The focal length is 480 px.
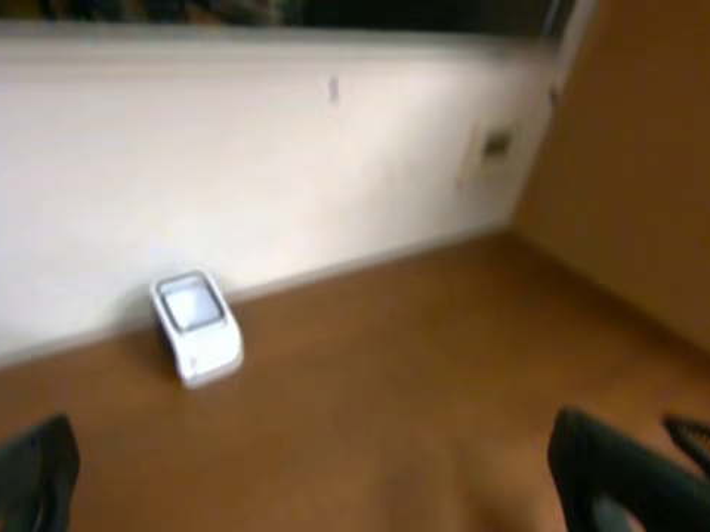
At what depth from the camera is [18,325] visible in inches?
22.39

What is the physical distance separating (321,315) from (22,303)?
0.434 m

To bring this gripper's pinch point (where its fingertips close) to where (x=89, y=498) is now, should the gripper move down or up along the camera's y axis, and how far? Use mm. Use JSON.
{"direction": "down", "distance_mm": 214}

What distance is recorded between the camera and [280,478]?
0.550 metres

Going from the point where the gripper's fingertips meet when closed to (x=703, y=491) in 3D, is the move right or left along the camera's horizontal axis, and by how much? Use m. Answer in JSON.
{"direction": "right", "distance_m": 0.056}

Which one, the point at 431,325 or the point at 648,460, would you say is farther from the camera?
the point at 431,325

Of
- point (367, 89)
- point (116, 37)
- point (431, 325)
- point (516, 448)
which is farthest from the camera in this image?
point (431, 325)

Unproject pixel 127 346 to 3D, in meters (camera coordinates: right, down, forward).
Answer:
(-0.330, 0.117, 0.673)

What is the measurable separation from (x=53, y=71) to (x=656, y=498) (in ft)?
1.857

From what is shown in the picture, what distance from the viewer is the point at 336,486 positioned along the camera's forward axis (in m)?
0.555

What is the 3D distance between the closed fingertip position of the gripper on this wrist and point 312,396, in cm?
58.7

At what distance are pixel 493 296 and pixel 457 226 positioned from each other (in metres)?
0.182

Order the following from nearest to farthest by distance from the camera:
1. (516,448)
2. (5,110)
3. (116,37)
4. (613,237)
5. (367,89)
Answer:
(5,110), (116,37), (516,448), (367,89), (613,237)

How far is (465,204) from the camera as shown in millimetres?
1022

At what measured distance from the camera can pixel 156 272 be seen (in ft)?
2.137

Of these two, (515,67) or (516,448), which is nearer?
(516,448)

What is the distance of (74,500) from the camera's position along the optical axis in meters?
0.481

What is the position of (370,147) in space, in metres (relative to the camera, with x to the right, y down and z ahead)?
(0.023, -0.190, 0.772)

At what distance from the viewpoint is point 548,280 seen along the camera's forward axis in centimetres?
104.1

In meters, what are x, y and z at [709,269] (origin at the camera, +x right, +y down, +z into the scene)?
(0.623, 0.006, 0.893)

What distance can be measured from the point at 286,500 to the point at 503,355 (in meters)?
0.439

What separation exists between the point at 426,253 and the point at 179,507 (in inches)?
27.70

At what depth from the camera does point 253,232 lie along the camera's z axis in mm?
721

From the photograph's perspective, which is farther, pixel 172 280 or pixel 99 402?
pixel 172 280

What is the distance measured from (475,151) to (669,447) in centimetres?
57.3

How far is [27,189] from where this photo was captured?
0.495m

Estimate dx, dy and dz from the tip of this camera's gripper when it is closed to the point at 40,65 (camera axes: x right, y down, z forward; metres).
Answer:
(-0.302, -0.233, 0.353)
